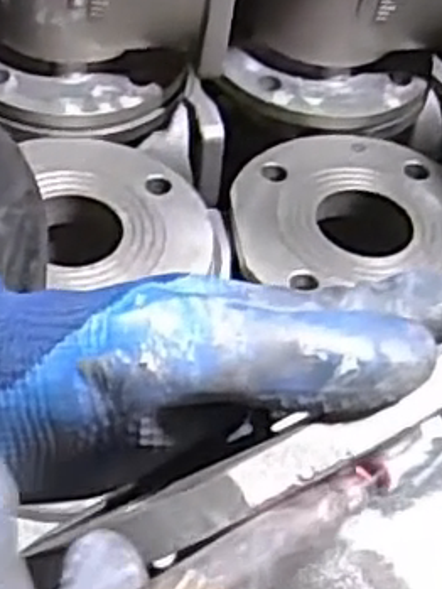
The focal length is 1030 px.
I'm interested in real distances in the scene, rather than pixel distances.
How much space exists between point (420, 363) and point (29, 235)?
168 millimetres

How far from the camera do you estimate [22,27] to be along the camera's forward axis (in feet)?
2.224

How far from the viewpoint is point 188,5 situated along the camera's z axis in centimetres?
65.1

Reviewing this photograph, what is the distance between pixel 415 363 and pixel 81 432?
0.284 ft

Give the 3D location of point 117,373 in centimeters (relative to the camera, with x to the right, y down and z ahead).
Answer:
(-2.6, 1.9, 25.9)

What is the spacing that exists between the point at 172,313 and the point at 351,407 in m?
0.050

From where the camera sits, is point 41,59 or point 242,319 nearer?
point 242,319

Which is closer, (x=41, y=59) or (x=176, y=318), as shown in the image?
(x=176, y=318)

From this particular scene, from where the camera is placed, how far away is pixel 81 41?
26.67 inches

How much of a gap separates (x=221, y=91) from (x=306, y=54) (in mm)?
67

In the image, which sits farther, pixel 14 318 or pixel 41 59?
pixel 41 59

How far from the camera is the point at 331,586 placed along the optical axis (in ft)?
0.955

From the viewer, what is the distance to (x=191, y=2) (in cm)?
65.0

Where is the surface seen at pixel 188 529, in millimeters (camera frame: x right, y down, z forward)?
(-8, 58, 265)

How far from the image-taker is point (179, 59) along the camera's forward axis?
72.2 centimetres

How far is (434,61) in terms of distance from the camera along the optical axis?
788 mm

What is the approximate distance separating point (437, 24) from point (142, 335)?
50.9cm

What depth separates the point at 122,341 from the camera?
261 mm

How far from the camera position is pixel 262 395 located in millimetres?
259

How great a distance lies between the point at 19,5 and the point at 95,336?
1.502 feet

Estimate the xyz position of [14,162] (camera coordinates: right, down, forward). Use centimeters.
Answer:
(-7.5, -4.7, 36.7)
